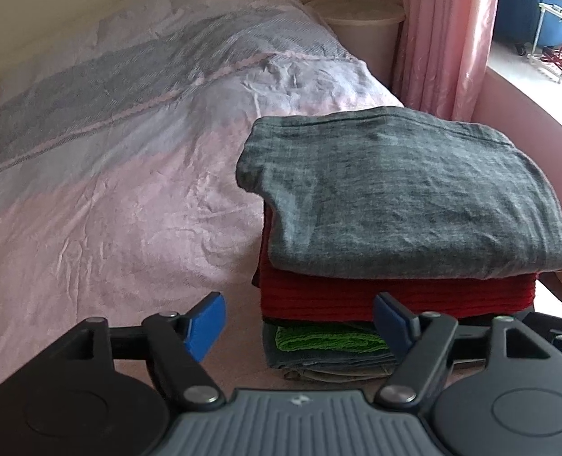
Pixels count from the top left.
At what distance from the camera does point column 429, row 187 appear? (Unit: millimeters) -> Around 261 millimeters
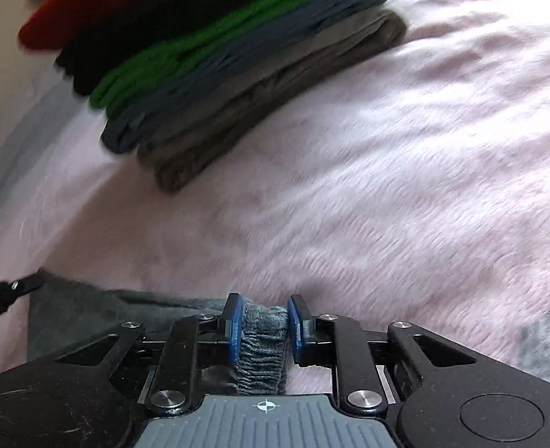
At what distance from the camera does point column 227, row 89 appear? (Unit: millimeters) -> Around 260 millimeters
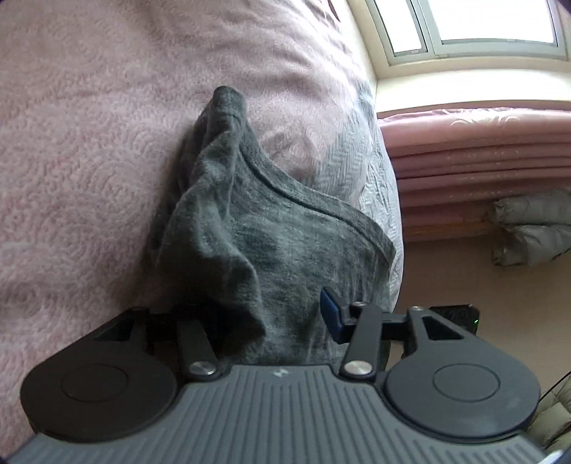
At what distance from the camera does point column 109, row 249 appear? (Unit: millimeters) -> Around 84 millimeters
